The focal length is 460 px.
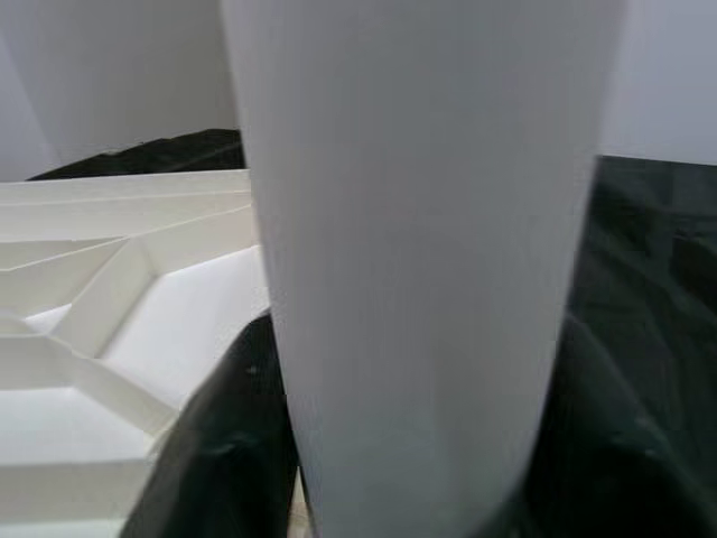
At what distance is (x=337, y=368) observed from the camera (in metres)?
0.054

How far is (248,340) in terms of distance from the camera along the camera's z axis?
7.1 centimetres

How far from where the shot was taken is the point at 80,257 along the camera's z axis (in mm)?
258

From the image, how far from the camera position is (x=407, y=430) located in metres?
0.055

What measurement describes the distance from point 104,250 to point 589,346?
0.274 metres

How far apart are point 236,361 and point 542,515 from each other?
0.048 m

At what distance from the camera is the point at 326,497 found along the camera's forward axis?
0.064m

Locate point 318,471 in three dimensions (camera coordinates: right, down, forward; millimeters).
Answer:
(-6, 29, 63)

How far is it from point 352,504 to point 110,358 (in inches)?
7.72

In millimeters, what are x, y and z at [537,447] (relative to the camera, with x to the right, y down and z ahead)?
(24, 25, 61)

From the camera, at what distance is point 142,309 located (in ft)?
0.843

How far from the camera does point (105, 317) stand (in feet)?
0.773

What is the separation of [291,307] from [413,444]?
0.022 m

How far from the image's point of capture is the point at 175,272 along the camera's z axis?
28.3 centimetres

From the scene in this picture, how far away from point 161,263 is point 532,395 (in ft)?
0.874

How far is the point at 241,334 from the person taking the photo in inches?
2.91

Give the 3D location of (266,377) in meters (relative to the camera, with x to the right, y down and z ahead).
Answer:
(-0.013, 0.016, 0.063)

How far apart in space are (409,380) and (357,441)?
1.1 centimetres
